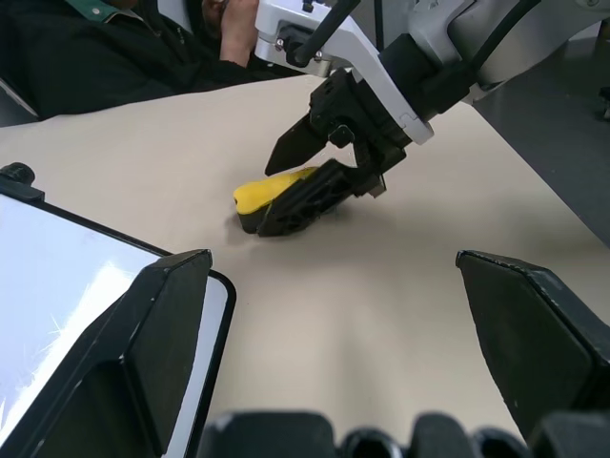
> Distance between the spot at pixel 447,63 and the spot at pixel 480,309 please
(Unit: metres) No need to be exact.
About 0.16 m.
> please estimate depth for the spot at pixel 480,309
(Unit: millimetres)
About 91 mm.
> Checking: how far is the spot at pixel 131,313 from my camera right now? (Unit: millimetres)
About 64 mm.
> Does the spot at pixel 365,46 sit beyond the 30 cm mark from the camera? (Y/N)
N.
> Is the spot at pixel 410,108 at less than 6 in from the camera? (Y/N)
N.
